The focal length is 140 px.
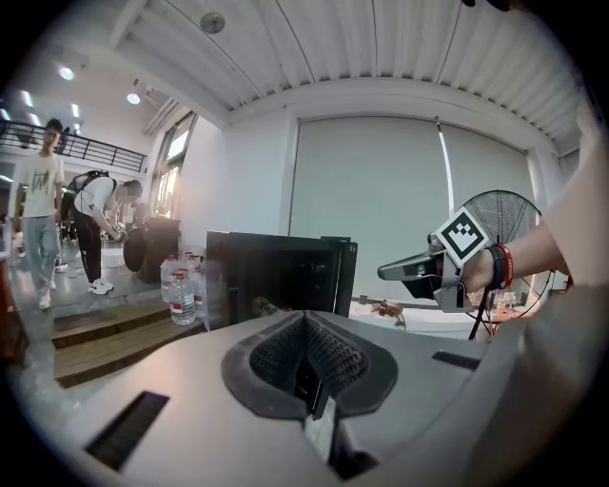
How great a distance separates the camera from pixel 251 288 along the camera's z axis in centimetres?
64.0

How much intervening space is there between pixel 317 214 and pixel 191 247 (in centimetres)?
182.5

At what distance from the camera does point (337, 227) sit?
1.613 metres

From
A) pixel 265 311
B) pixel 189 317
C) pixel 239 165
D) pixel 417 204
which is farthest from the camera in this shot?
pixel 239 165

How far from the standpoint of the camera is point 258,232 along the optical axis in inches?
66.12

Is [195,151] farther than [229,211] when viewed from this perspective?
Yes

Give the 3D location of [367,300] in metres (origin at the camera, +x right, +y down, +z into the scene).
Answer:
(0.714, 0.675, 1.505)

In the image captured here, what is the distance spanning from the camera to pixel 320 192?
167.2 centimetres

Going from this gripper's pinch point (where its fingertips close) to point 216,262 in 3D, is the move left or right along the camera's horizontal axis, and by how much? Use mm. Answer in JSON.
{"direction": "left", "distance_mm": 237}

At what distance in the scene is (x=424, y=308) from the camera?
4.371 ft

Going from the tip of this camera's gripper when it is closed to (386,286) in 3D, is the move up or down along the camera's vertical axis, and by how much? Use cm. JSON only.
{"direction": "down", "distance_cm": 45.4}

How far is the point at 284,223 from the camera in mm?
1703

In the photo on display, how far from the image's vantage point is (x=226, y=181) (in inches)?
74.61

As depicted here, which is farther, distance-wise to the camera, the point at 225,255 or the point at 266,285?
the point at 266,285

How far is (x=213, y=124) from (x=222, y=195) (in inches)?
52.18

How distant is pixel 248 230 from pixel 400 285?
1888 mm

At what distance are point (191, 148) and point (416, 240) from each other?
4.307 metres

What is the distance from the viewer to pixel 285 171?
1612 mm

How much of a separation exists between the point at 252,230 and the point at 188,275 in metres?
0.892

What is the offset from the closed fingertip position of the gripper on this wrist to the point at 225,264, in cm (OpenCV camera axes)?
(-16.5, -0.6, 15.4)

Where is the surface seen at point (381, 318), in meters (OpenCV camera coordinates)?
(0.744, 0.758, 1.223)

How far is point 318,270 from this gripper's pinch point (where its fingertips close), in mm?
436

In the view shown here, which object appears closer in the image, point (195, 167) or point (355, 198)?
point (355, 198)

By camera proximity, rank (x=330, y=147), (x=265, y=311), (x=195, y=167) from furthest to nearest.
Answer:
(x=195, y=167) → (x=330, y=147) → (x=265, y=311)

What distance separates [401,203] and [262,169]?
5.516 feet

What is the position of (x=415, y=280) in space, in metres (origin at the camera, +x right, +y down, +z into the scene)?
(0.201, 0.071, 0.222)

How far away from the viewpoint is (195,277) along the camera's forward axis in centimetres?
134.6
